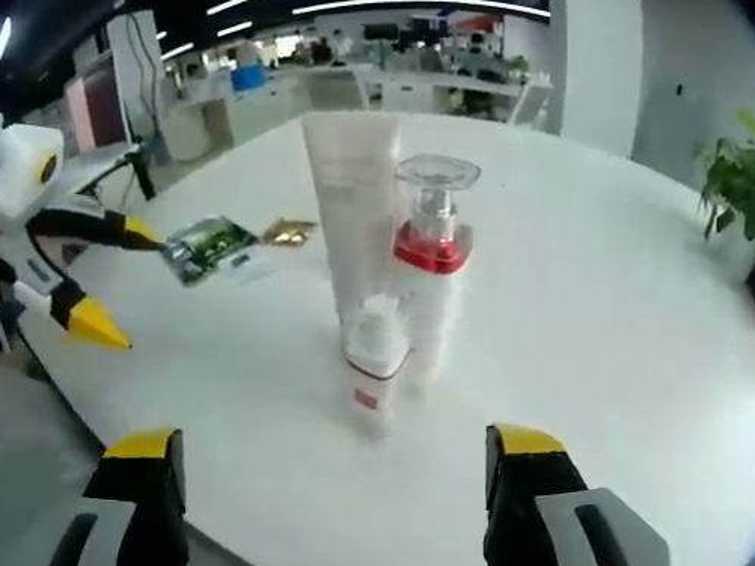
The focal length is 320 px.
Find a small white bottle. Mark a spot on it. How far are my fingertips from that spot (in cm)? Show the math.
Where the fingertips would meet: at (360, 422), depth ≈ 12.8 cm
Small white bottle: at (377, 343), depth ≈ 14.8 cm
Forward = object depth - fingertip depth = 14.8 - 12.8 = 2.0 cm
Right of the fingertips ≈ 0.9 cm
Down from the fingertips ≈ -3.1 cm
Straight-line distance = sqrt(forward^2 + right^2 + down^2) = sqrt(2.0^2 + 0.9^2 + (-3.1)^2) = 3.8 cm
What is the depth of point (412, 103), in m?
1.983
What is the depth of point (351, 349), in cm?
16.1
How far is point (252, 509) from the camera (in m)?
0.176
